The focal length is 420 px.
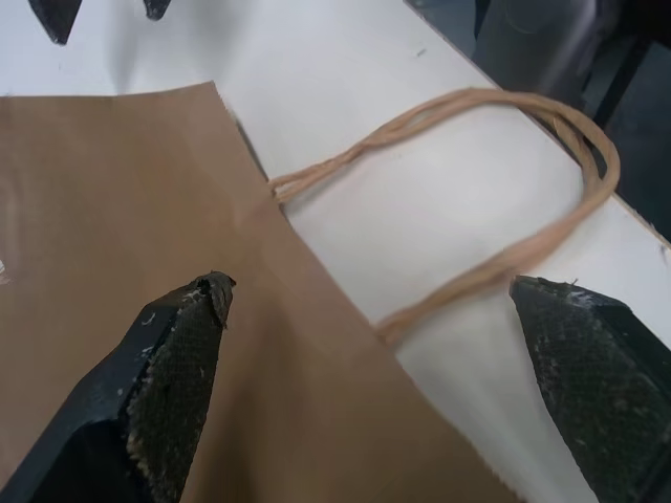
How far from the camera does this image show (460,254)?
0.129 meters

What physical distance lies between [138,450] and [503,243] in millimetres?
108

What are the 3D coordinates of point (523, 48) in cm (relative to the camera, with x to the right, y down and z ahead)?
(13.7, -15.1, 30.2)

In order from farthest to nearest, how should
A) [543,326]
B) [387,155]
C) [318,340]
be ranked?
1. [387,155]
2. [318,340]
3. [543,326]

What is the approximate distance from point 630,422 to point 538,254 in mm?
61

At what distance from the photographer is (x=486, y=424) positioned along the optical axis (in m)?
0.108

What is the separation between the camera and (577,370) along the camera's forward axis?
7.6cm

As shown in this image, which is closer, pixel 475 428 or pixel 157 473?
pixel 157 473

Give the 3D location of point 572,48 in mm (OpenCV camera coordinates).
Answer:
(167, -146, 290)

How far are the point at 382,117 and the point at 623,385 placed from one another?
12.3 centimetres

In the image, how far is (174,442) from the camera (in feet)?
0.227

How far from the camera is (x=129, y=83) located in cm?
24.3

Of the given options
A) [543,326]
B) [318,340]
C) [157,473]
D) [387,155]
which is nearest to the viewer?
[157,473]

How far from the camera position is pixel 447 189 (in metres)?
0.139

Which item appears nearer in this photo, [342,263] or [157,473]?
[157,473]

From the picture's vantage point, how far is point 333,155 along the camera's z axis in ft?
0.533

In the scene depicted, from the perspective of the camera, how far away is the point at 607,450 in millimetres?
68

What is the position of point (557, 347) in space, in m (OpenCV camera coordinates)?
(0.044, 0.019, 0.083)

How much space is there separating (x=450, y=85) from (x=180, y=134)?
0.336ft

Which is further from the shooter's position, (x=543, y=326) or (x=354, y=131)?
(x=354, y=131)

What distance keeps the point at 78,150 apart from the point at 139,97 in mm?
36

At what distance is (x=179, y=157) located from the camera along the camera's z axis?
5.96 inches

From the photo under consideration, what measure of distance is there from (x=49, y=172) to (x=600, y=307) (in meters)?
0.151
